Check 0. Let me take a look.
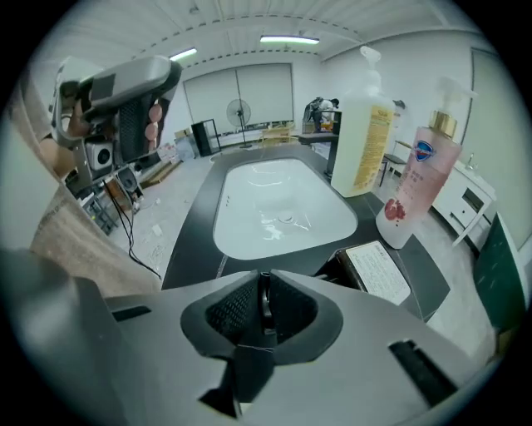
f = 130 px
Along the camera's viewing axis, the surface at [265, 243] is 8.4 in out.
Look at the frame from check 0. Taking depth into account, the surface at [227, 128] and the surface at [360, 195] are 188.2 in apart.
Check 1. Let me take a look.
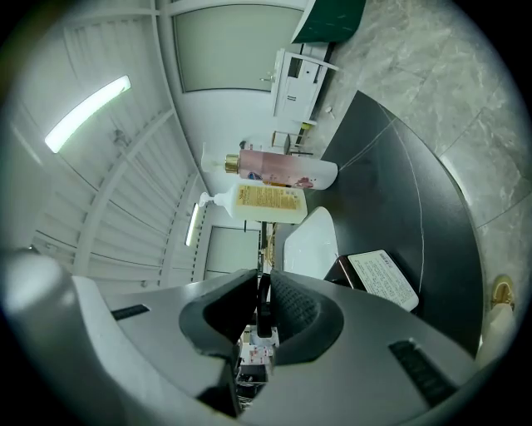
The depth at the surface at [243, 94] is 73.0 in.
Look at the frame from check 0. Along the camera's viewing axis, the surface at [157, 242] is 47.5 in out.
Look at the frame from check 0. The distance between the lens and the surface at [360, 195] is 10.4 in.
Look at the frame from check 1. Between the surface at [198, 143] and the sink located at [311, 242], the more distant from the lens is the surface at [198, 143].
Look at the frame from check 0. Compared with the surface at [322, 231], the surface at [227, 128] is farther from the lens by 141.8 in.
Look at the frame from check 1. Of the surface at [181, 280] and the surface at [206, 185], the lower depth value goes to the surface at [181, 280].
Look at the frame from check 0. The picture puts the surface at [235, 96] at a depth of 127.0 in.
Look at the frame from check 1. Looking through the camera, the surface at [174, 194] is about 107.8 in away.
